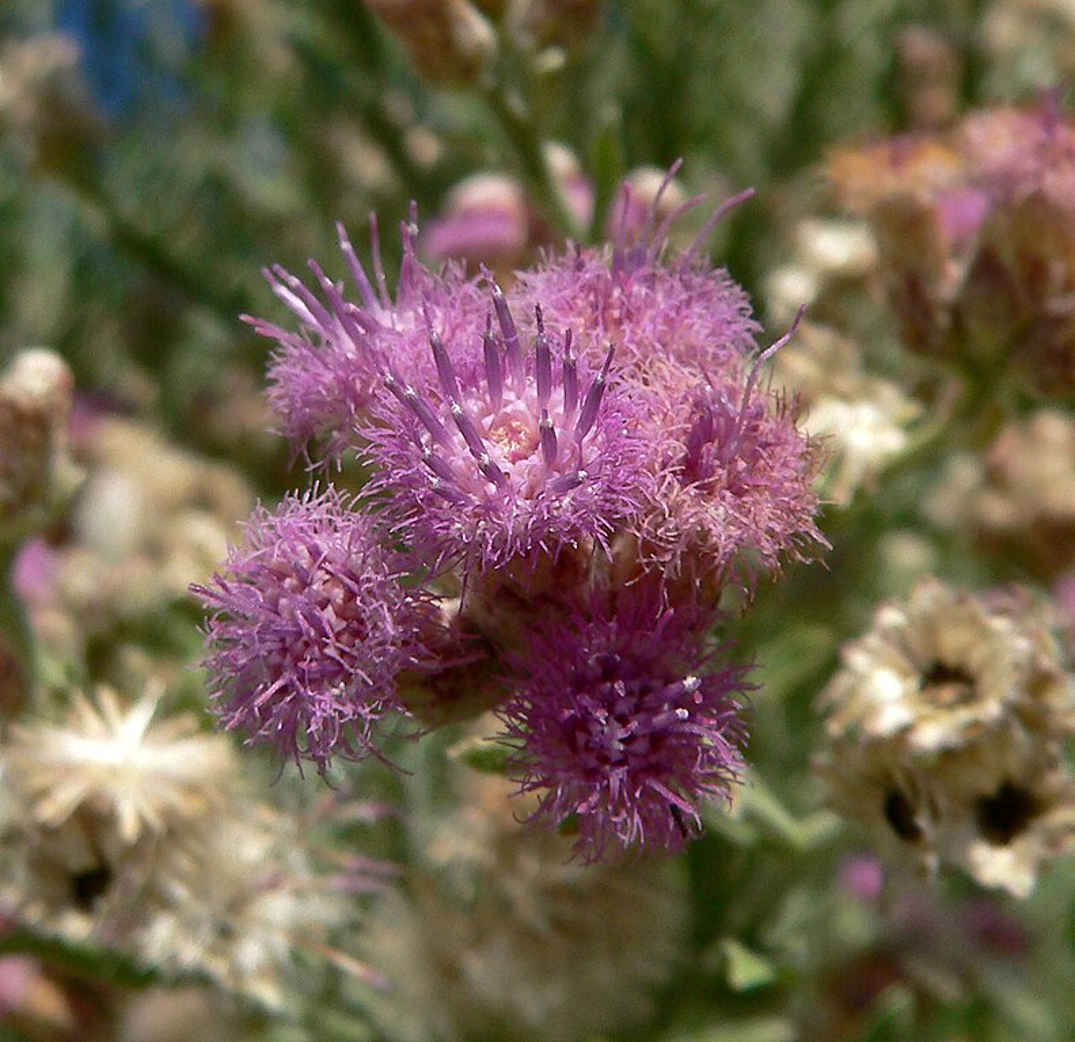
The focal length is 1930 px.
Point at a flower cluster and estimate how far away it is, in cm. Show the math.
Pixel: (523, 523)
Endpoints: (322, 767), (718, 213)
Span in the image = √((718 − 322)² + (767 − 213)²) = 681 px
Physical span ≈ 2.0 cm
Depth = focal length × physical span / span in the image = 1930 × 2.0 / 681 = 5.7 cm
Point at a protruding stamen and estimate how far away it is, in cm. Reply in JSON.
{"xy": [508, 333], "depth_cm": 5.7}
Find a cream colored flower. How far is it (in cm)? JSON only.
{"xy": [946, 669], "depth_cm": 6.7}
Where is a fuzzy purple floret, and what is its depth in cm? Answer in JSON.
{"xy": [506, 449], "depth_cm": 5.6}
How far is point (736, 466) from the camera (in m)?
0.056
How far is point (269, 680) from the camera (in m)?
0.056
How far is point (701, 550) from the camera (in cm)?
5.6
